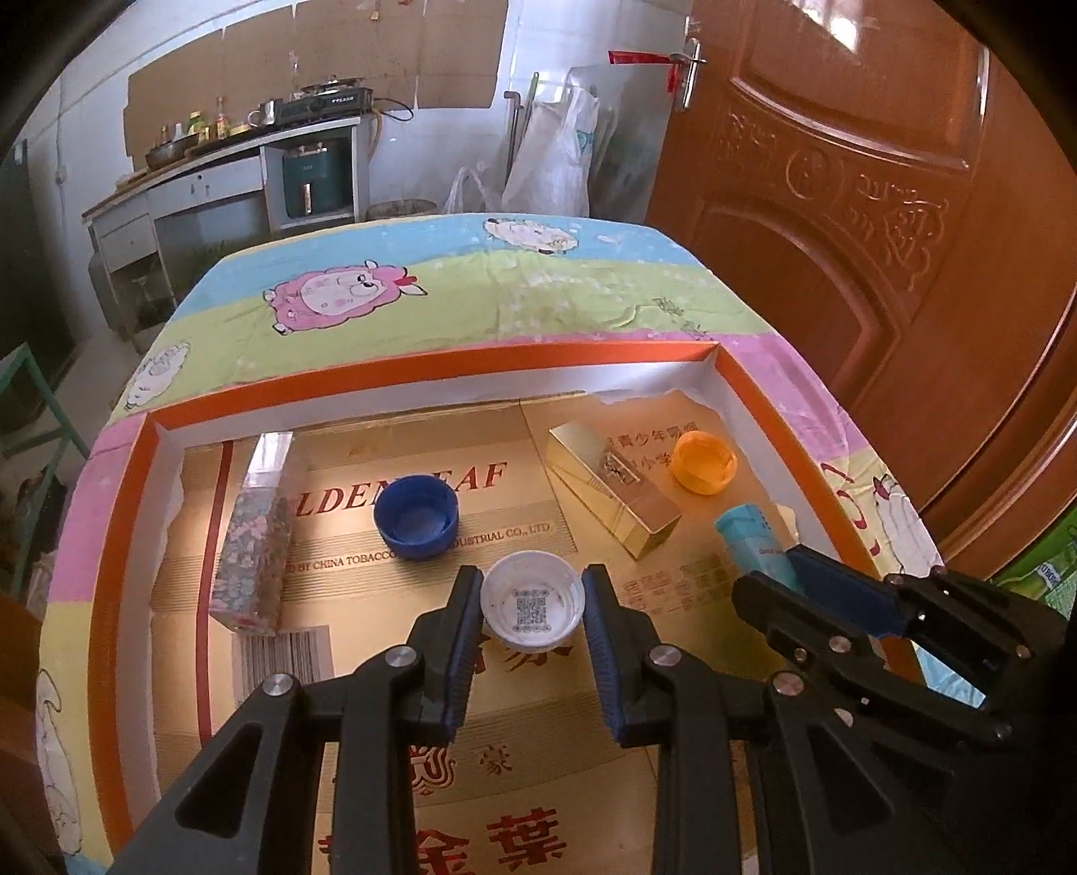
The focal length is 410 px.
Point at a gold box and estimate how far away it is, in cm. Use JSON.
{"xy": [612, 498], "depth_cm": 14.9}
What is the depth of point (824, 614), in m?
0.096
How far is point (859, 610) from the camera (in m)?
0.105
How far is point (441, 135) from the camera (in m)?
1.280
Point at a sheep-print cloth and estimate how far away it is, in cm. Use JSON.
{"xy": [418, 283], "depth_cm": 27.4}
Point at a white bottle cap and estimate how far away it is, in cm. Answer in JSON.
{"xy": [532, 598], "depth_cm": 11.9}
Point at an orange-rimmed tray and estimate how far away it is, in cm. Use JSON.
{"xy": [428, 373], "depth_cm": 17.3}
